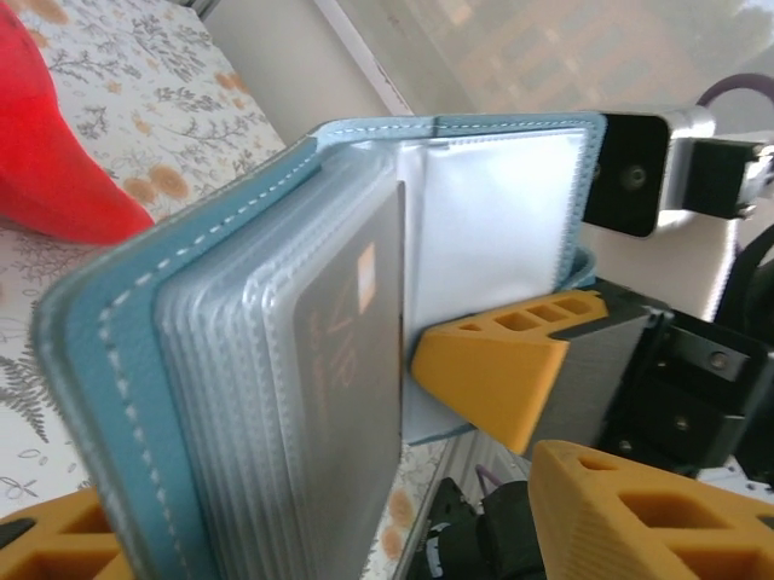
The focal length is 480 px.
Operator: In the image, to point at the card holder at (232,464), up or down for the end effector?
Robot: Looks like up.
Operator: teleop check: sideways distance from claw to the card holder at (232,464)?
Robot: It comes to 1.8 cm to the left.
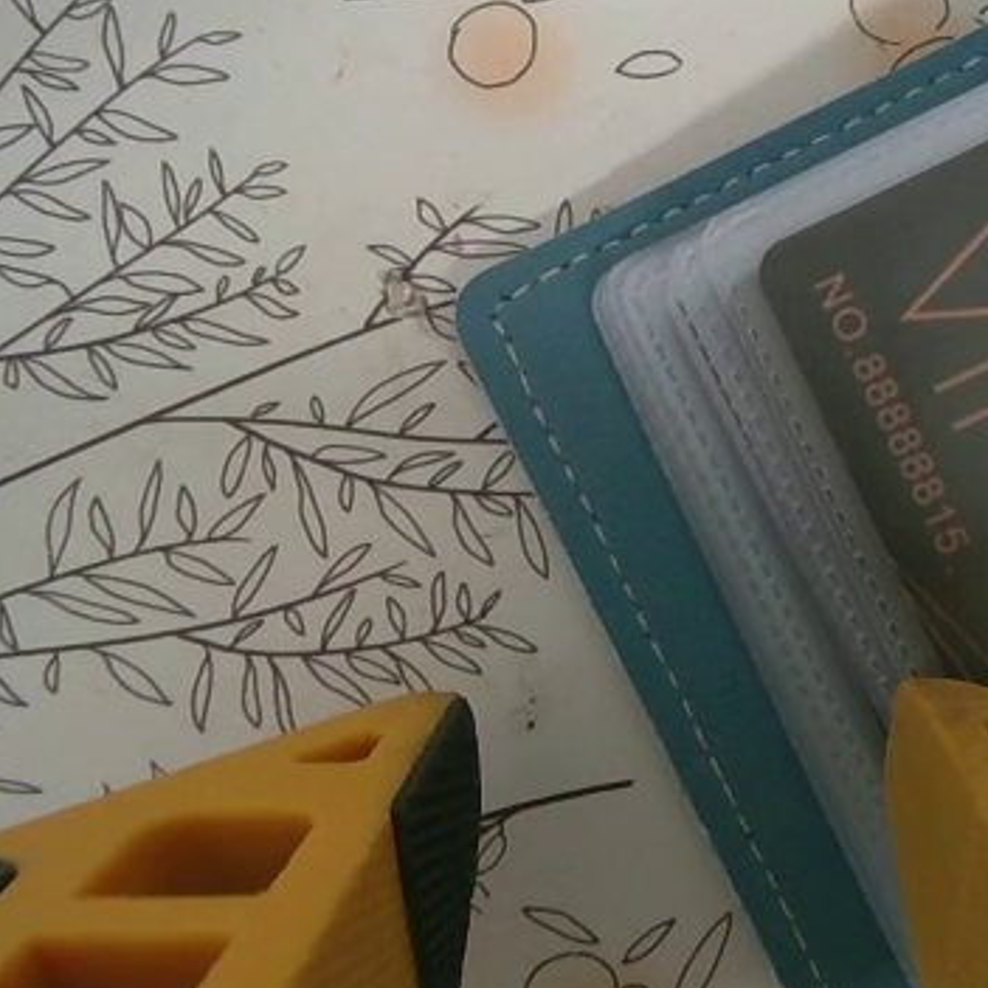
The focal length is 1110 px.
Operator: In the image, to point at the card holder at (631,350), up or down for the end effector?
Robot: Looks like up.
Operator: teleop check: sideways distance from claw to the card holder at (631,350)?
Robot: It comes to 0.5 cm to the left.
